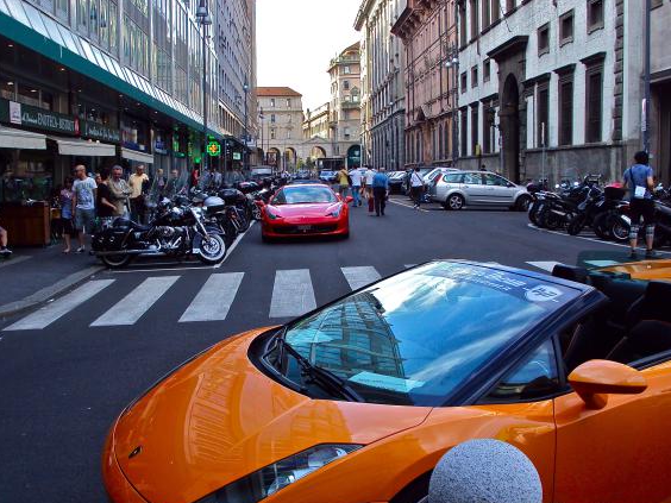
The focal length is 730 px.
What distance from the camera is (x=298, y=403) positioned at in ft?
10.1

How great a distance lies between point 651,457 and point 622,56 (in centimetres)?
2743

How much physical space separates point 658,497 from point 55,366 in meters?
5.56

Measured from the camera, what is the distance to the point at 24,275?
12841 mm

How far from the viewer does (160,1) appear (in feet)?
126

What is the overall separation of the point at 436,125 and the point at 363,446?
5982cm

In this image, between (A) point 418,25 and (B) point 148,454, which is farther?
(A) point 418,25

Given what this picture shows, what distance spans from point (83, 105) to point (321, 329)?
971 inches

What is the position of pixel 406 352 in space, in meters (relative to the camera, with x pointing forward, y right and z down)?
(3.41, 0.33, 0.47)

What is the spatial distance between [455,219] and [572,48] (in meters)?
13.2

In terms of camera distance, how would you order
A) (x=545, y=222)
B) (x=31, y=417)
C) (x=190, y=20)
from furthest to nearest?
(x=190, y=20)
(x=545, y=222)
(x=31, y=417)

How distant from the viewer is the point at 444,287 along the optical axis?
386 centimetres

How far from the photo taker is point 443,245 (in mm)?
16078

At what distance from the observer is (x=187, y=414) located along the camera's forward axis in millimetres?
3259

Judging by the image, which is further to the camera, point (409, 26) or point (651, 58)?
point (409, 26)

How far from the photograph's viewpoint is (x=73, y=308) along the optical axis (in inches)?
405

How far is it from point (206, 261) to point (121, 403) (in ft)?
28.5

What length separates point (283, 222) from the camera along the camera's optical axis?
681 inches

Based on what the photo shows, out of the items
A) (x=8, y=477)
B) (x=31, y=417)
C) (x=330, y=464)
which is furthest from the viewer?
(x=31, y=417)

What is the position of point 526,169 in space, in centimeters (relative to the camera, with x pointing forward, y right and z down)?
(3771, 974, -418)

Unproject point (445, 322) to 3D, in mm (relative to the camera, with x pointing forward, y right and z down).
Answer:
(3513, 526, 342)

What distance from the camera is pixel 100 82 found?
2150 cm

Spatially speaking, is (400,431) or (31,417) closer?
(400,431)
